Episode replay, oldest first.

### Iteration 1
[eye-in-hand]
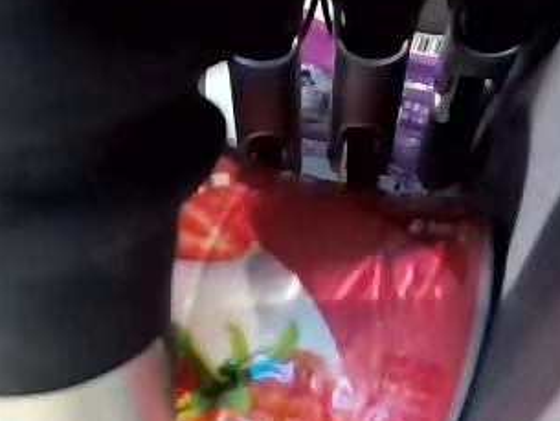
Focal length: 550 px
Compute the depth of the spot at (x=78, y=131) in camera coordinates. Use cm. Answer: 5.2 cm

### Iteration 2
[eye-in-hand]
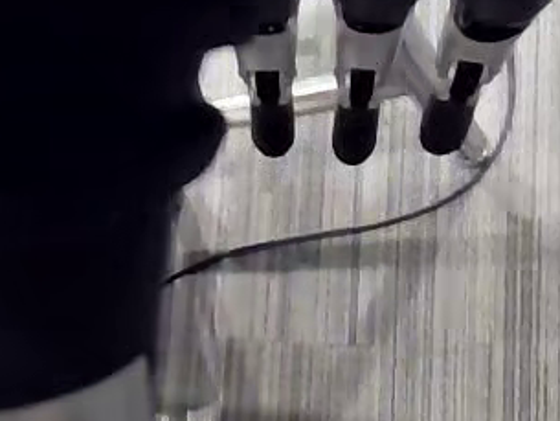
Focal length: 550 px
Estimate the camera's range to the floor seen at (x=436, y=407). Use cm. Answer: 55.5 cm
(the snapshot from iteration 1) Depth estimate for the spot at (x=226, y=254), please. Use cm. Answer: 9.1 cm
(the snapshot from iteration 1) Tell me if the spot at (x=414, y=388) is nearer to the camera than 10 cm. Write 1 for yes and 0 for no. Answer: 1

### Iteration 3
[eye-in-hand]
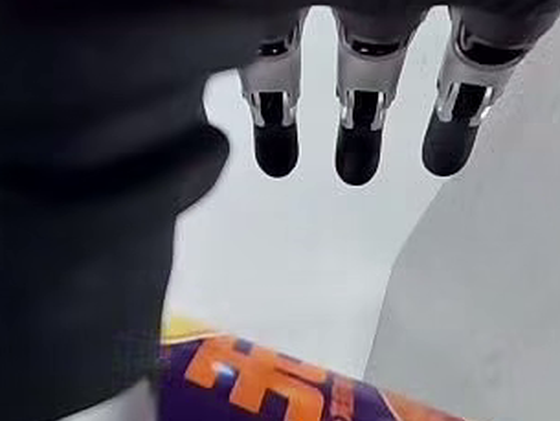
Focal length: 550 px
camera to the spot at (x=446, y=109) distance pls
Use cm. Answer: 15.9 cm
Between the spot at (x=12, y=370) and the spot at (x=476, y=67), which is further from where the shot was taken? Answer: The spot at (x=476, y=67)
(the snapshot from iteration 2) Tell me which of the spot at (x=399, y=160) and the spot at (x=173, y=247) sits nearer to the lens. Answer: The spot at (x=399, y=160)
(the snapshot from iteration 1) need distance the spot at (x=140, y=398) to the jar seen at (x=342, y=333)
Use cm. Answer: 3.2 cm
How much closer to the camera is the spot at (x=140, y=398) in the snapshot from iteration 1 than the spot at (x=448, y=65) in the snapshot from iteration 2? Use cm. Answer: 7.9 cm
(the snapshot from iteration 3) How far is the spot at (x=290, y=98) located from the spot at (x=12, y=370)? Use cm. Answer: 12.6 cm
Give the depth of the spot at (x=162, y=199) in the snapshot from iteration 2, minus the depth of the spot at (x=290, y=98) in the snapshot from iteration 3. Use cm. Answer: -8.7 cm
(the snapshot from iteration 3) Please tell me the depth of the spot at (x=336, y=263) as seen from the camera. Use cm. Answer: 68.2 cm
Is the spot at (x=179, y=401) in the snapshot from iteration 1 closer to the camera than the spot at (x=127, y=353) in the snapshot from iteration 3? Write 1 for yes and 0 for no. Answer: 0
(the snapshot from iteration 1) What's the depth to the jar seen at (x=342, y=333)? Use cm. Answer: 8.6 cm
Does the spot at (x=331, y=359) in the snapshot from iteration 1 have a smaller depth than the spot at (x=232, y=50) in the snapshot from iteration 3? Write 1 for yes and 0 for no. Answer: 0
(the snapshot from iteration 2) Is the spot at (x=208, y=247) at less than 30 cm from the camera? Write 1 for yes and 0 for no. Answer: 0
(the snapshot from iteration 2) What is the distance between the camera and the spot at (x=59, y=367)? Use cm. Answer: 6.9 cm
